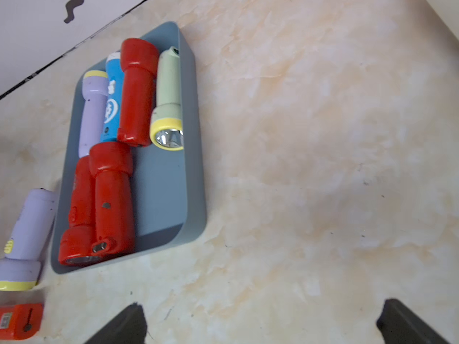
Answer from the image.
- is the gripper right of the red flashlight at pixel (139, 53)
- yes
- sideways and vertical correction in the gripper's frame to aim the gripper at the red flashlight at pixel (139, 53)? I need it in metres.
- left 0.159 metres; up 0.084 metres
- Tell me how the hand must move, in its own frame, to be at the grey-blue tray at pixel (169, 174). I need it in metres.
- left 0.118 metres; down 0.039 metres; forward 0.205 metres
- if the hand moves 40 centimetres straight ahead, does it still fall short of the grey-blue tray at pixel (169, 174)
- no
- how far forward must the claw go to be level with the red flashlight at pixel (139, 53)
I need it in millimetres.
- roughly 275 millimetres
